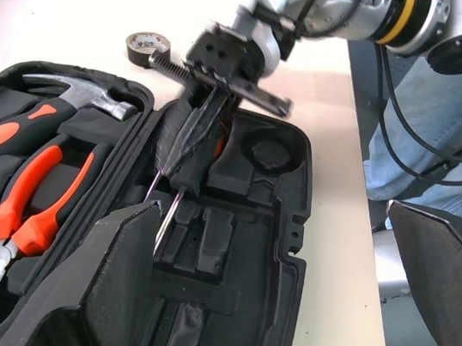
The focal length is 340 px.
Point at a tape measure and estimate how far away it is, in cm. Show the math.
Location: (142, 44)
Edges: (127, 50), (169, 50)
Size in the image = 169 - 127 = 42 px
True size ~ 4.7 cm
Depth = focal length * true size / size in the image = 340 * 4.7 / 42 = 38.0 cm
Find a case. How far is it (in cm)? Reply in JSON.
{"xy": [92, 318], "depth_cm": 6.1}
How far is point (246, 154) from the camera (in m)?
0.292
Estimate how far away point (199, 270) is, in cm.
22.2
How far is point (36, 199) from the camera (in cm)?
23.0
